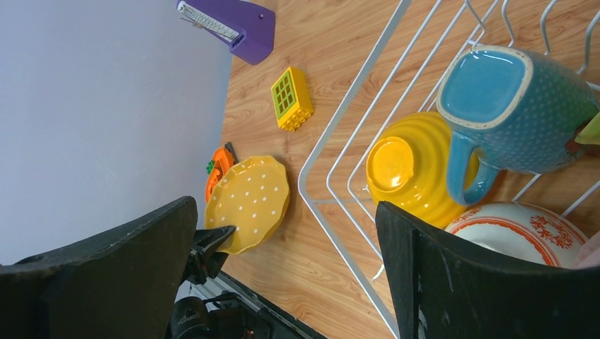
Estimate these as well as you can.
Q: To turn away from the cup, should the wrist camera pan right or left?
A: left
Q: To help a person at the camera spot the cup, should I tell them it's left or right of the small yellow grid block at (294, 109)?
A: right
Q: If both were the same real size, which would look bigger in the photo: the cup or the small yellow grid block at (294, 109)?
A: the cup
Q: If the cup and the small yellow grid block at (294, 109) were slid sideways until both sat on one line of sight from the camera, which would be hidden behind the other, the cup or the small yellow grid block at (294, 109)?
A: the small yellow grid block
